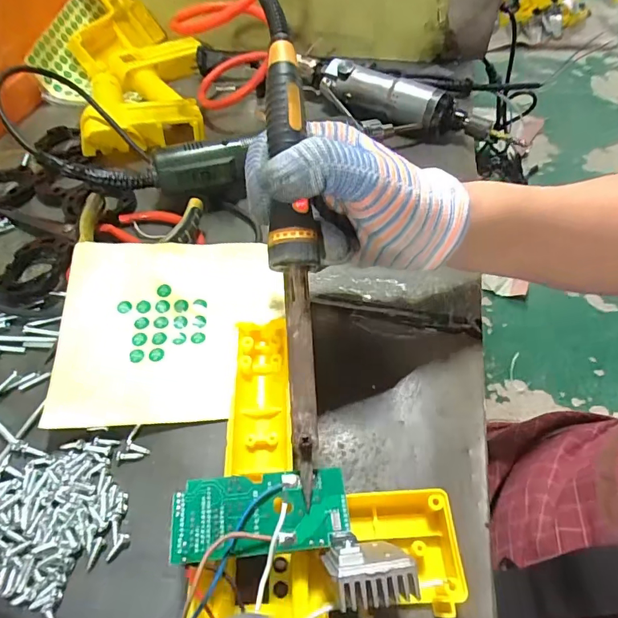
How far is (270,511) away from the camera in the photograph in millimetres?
197

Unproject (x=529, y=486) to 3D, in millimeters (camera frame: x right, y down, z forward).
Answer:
(164, 132, 324)

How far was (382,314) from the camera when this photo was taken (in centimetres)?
30.3

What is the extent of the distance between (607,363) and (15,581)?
1299 mm

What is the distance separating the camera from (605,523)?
25.6 centimetres

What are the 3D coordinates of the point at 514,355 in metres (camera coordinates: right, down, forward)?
(0.548, 0.125, 1.162)

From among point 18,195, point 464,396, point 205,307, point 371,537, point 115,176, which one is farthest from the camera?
point 18,195

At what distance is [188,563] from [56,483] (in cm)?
9.8

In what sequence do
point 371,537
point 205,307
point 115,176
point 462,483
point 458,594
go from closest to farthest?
point 458,594, point 371,537, point 462,483, point 205,307, point 115,176

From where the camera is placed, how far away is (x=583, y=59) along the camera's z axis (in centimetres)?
215.5

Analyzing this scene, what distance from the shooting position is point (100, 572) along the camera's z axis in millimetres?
210

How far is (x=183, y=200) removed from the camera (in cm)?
38.4

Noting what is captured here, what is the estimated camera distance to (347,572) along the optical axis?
0.162 m

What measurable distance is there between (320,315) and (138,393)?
0.412 ft

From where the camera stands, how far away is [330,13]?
67.7cm

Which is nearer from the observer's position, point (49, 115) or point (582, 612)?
point (582, 612)

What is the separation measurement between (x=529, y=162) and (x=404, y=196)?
5.824 feet

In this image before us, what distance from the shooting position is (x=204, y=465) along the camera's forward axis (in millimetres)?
241

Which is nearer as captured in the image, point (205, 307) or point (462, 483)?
point (462, 483)

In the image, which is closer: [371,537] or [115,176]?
[371,537]

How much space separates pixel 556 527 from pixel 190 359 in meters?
0.258

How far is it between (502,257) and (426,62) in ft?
1.292

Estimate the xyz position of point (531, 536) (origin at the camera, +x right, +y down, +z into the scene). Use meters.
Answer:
(0.149, 0.152, 0.291)
